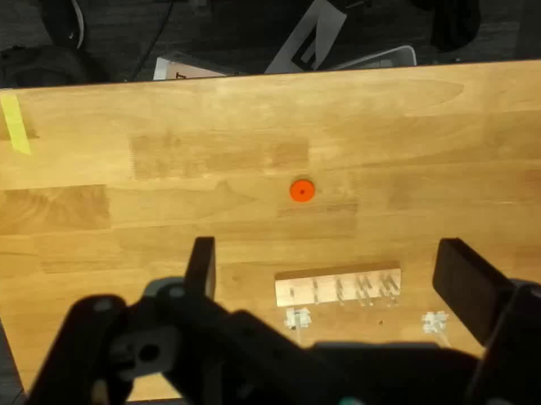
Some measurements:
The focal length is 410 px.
the point at <50, 197> camera distance	25.1 inches
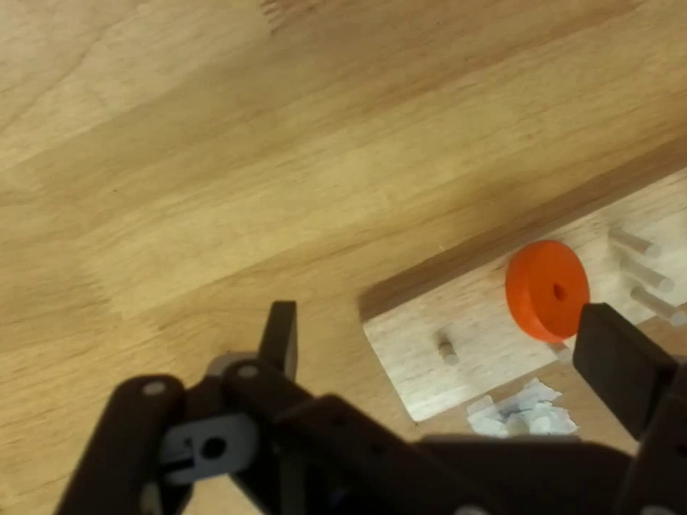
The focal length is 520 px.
the peg board at <396, 354> camera distance	8.9 inches
